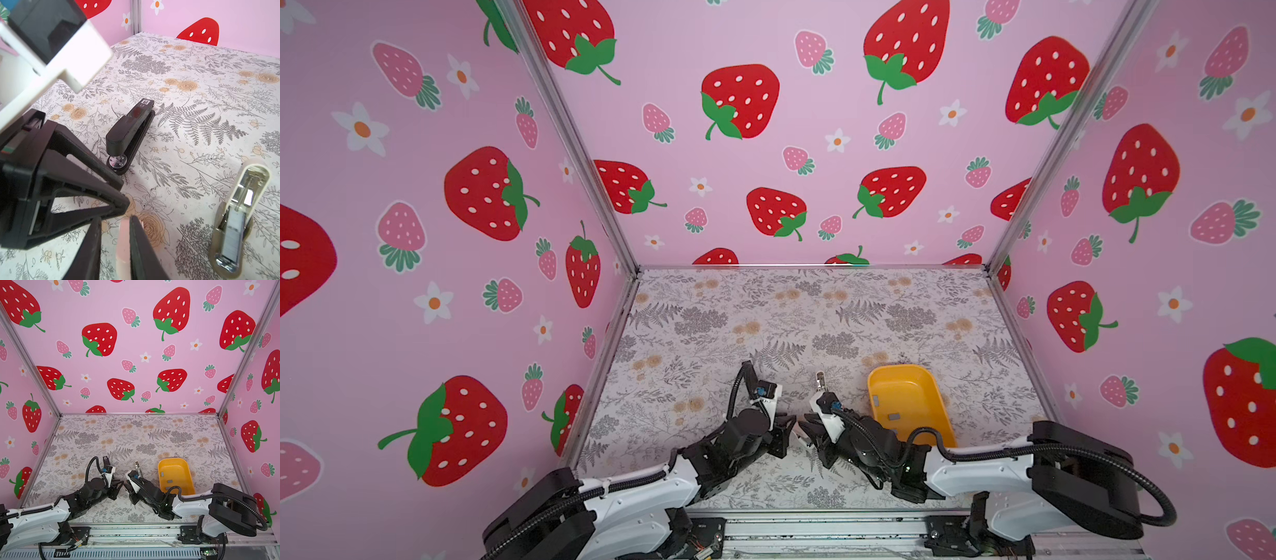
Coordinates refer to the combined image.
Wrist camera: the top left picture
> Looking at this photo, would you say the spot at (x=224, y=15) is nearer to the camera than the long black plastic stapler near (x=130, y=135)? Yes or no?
No.
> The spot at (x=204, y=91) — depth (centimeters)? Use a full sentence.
Seen from the camera, the spot at (x=204, y=91) lies at a depth of 37.8 centimeters.
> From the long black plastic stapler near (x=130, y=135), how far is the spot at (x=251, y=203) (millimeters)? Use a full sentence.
From the long black plastic stapler near (x=130, y=135) to the spot at (x=251, y=203) it is 150 millimeters.
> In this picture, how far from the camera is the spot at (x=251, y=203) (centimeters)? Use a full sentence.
The distance from the camera to the spot at (x=251, y=203) is 18.5 centimeters.
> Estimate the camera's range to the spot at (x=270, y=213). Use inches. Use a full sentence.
The z-distance from the camera to the spot at (x=270, y=213) is 8.4 inches.
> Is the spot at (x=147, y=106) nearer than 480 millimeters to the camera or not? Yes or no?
Yes.
